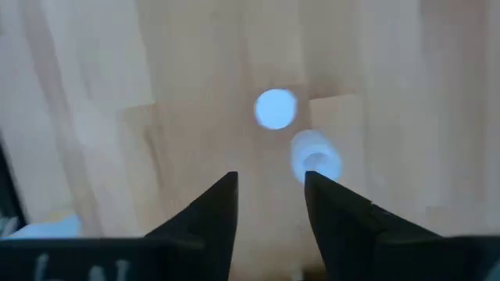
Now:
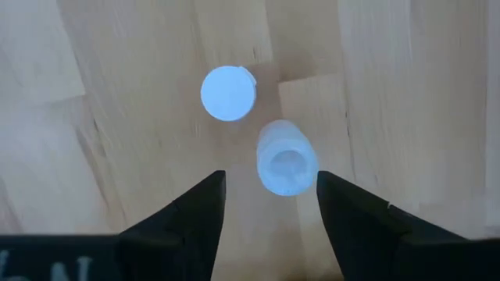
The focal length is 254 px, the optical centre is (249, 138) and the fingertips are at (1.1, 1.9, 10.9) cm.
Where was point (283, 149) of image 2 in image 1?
[313, 152]
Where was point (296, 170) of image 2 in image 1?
[323, 168]
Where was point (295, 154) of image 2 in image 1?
[323, 156]
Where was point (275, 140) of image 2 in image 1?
[306, 145]
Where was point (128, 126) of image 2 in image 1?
[186, 130]
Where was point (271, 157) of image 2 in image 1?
[303, 158]
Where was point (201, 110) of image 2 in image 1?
[249, 121]
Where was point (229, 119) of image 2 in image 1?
[276, 128]
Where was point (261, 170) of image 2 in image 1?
[295, 169]
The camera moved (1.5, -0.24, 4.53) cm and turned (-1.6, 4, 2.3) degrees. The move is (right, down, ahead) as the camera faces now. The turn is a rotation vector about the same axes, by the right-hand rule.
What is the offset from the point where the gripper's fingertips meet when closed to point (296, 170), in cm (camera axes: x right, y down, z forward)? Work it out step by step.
Same point in image 1: (323, 168)
Lens distortion: small
Corrected for the turn = (323, 168) rotated by (1.6, -4, -2.3) degrees = (305, 158)
Parallax in y = 158 − 170 = -12 px
Pixels from centre = 158 − 138 = 20 px
Depth = (focal length × move down − pixels from centre × move ahead) ÷ parallax = (254 × (-0.24) − 20 × 4.53) ÷ (-12) = (-60.96 − 90.6) ÷ (-12) = -151.56 ÷ (-12) = 12.6 cm
Right of the camera = (x − centre x) × depth ÷ focal length = (296 − 249) × 12.6 ÷ 254 = 2.3 cm
Down from the camera = (y − centre y) × depth ÷ focal length = (170 − 138) × 12.6 ÷ 254 = 1.6 cm
From the fingertips = (right, down, depth) − fingertips = (2.3, 1.6, 12.6) − (1.1, 1.9, 10.9) = (1.2, -0.3, 1.7) cm
If I closed now, would that point be between the fingertips? no
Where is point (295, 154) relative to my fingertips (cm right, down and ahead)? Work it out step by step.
Same point in image 1: (323, 156)
Lens distortion: small
Corrected for the turn = (323, 156) rotated by (1.6, -4, -2.3) degrees = (305, 146)
Parallax in x = 305 − 295 = 10 px
Pixels from centre = 305 − 249 = 56 px
Depth = (focal length × move right − pixels from centre × move ahead) ÷ parallax = (254 × 1.5 − 56 × 4.53) ÷ 10 = (381 − 253.68) ÷ 10 = 127.32 ÷ 10 = 12.7 cm
Right of the camera = (x − centre x) × depth ÷ focal length = (295 − 249) × 12.7 ÷ 254 = 2.3 cm
Down from the camera = (y − centre y) × depth ÷ focal length = (154 − 138) × 12.7 ÷ 254 = 0.8 cm
From the fingertips = (right, down, depth) − fingertips = (2.3, 0.8, 12.7) − (1.1, 1.9, 10.9) = (1.2, -1.1, 1.8) cm
If I closed now, would that point be between the fingertips? no
